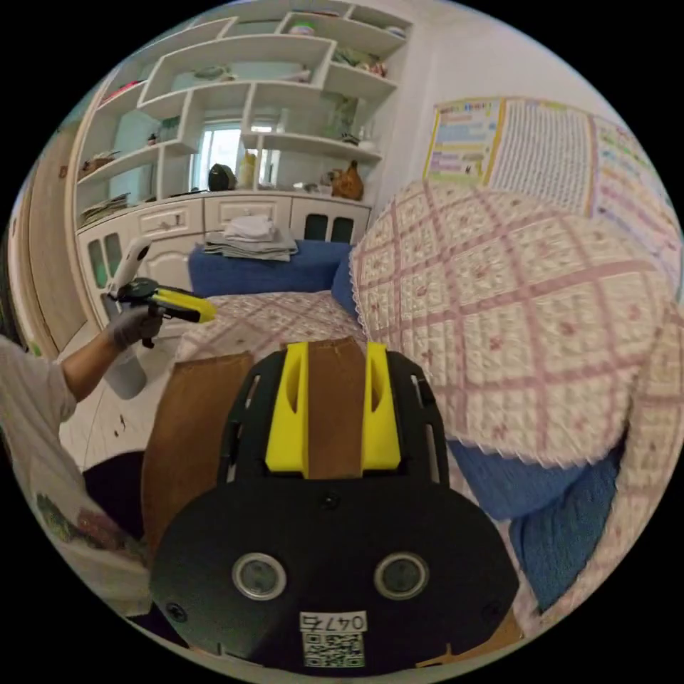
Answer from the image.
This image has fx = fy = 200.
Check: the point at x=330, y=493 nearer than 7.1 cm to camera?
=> yep
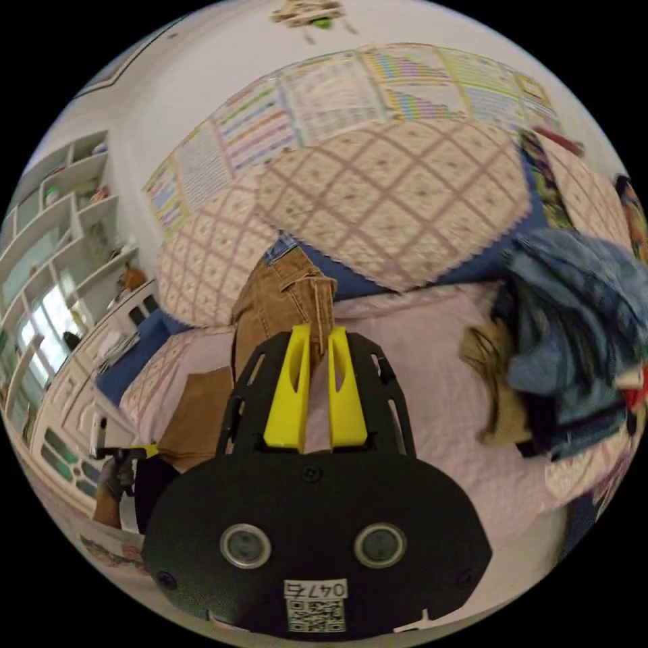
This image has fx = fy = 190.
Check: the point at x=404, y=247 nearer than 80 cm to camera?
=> yep
